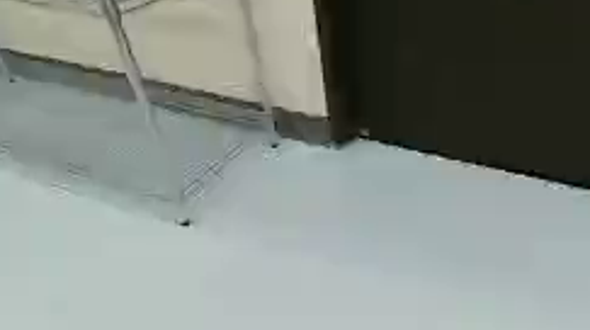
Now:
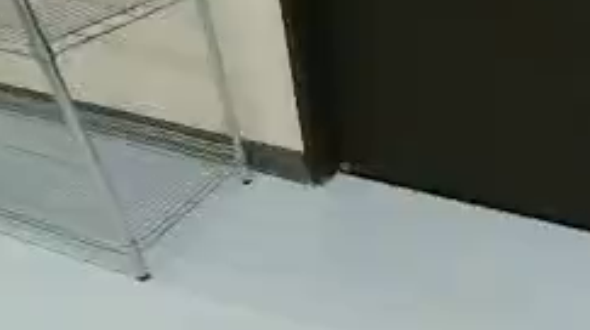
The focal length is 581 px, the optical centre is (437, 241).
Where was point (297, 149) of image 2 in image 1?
[321, 114]
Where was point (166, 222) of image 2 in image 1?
[203, 177]
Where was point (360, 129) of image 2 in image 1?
[379, 95]
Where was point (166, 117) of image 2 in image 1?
[201, 87]
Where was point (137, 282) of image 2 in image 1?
[179, 227]
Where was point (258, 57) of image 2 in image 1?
[288, 28]
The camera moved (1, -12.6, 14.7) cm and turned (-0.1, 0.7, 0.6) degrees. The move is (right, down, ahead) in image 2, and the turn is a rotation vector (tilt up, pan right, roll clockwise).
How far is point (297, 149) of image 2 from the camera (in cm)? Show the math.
In image 1: (321, 114)
Lens distortion: small
With the camera's turn undone = (321, 114) rotated by (0.1, -0.7, -0.6) degrees = (312, 114)
Disparity in y = 114 − 149 = -35 px
Pixels from centre = 114 − 241 = -127 px
Depth = (focal length × move down − pixels from centre × move ahead) ÷ disparity = (581 × (-12.6) − (-127) × 14.7) ÷ (-35) = (-7320.6 − (-1866.9)) ÷ (-35) = -5453.7 ÷ (-35) = 155.8 cm
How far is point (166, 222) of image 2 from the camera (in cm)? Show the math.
In image 1: (203, 177)
Lens distortion: small
With the camera's turn undone = (203, 177) rotated by (0.1, -0.7, -0.6) degrees = (194, 178)
Disparity in y = 178 − 222 = -44 px
Pixels from centre = 178 − 241 = -63 px
Depth = (focal length × move down − pixels from centre × move ahead) ÷ disparity = (581 × (-12.6) − (-63) × 14.7) ÷ (-44) = (-7320.6 − (-926.1)) ÷ (-44) = -6394.5 ÷ (-44) = 145.3 cm
